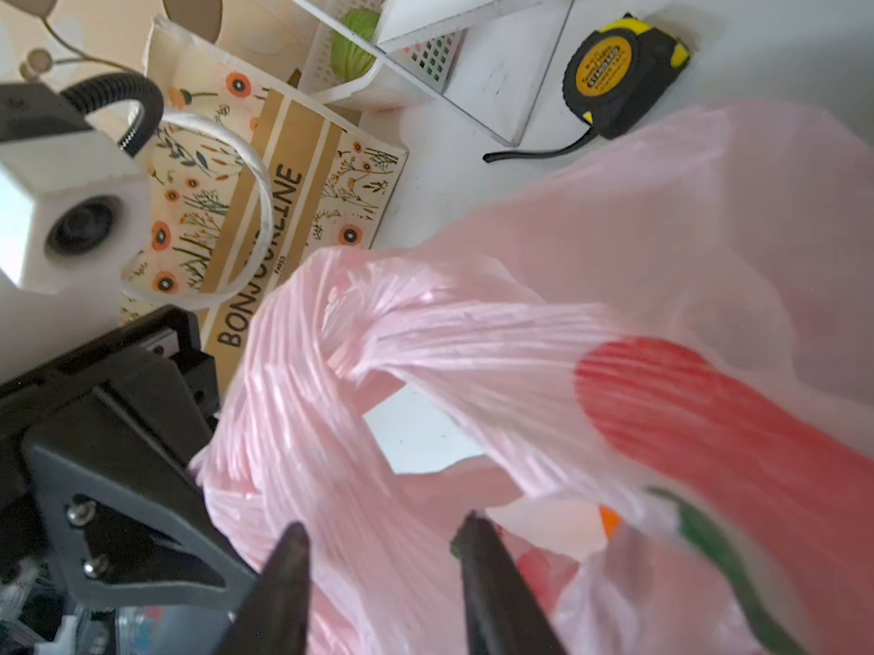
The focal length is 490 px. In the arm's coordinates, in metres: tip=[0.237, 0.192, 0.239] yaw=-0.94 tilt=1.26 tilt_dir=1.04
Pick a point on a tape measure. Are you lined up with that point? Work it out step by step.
Tape measure: at (614, 72)
Where the gripper would land if lowered straight down: (583, 566)
Offset right in the picture ~ 0.023 m
Offset up in the picture ~ 0.283 m
Picture right, in the arm's axes = (cos(yaw), sin(yaw)) = (cos(-0.94), sin(-0.94)) = (0.590, -0.808)
Picture up, in the arm's axes = (-sin(yaw), cos(yaw)) = (0.808, 0.590)
Move = offset right * picture right + offset up * picture up = 0.023 * (0.590, -0.808) + 0.283 * (0.808, 0.590) = (0.242, 0.148) m
Target = tip + move = (0.237, 0.192) + (0.242, 0.148) = (0.479, 0.340) m
Length of the move = sqrt(0.242**2 + 0.148**2) = 0.284 m
Lined up (within 0.02 m)? 0.284 >= 0.02, so no
